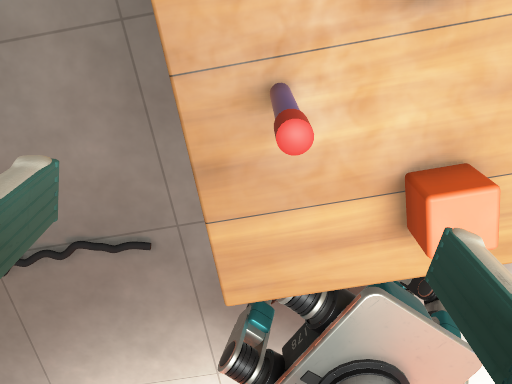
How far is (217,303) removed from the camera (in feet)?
4.908

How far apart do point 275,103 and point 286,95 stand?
0.040 ft

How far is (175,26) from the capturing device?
1.189 ft

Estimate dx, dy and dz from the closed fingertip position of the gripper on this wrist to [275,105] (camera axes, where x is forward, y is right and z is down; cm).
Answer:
(14.6, 1.5, -7.2)

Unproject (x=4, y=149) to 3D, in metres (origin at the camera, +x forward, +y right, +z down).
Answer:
(1.280, -0.713, -0.120)

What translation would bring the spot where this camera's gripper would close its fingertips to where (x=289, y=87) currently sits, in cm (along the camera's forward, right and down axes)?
(21.0, 2.9, -10.0)

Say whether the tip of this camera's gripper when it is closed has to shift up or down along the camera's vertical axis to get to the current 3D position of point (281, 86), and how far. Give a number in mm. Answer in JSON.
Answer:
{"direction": "up", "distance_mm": 96}

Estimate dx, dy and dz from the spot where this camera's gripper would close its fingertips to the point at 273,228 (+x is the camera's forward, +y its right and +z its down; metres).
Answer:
(0.262, 0.018, 0.024)

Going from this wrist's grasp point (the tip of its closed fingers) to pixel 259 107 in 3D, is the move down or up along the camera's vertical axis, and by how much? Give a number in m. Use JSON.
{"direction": "up", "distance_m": 0.084}

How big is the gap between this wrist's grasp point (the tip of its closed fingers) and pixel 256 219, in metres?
0.259

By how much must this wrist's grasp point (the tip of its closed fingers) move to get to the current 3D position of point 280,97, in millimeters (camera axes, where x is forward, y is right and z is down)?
(153, 19, -79)

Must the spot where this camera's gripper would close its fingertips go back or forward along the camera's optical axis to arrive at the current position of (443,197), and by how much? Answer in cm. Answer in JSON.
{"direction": "forward", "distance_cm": 18.7}

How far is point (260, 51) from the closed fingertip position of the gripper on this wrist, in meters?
0.236

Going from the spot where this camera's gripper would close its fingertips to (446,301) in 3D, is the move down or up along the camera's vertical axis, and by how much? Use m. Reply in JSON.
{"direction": "down", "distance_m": 0.028}

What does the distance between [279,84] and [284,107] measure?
85 mm

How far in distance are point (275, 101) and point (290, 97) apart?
0.037ft

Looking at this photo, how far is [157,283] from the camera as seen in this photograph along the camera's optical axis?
4.797ft

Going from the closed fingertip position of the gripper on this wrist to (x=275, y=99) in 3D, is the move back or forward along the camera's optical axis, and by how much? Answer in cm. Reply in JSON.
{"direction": "forward", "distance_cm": 16.0}

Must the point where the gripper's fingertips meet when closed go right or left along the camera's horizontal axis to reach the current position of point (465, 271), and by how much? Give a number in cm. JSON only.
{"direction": "right", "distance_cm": 7.3}

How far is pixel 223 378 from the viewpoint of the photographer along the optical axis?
1.623 metres
